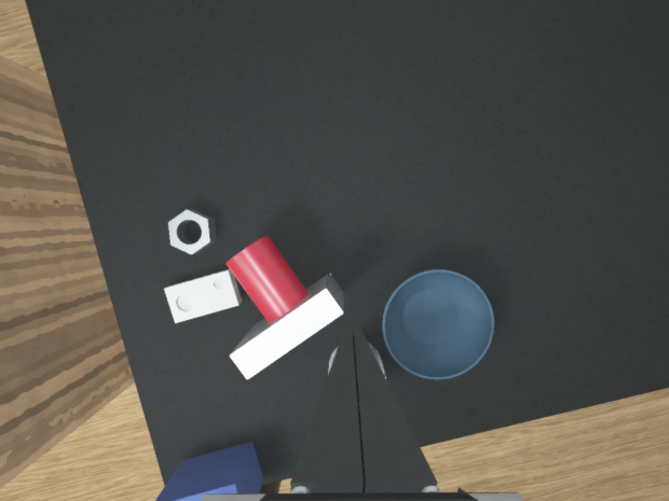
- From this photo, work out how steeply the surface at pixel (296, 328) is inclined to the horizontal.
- 0 deg
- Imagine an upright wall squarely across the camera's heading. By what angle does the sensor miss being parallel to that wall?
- 85 deg
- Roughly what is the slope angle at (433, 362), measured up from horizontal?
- 52 deg
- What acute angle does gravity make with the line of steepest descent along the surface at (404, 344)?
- 45 deg
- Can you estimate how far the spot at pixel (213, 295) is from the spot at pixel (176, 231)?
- 7.3 centimetres
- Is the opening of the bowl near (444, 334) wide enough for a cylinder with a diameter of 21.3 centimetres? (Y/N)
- N
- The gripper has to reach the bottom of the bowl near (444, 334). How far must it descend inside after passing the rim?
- 3.2 centimetres
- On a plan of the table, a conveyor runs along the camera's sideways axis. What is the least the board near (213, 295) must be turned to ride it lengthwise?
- 16 deg
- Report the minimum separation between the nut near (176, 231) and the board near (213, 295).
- 2.5 centimetres
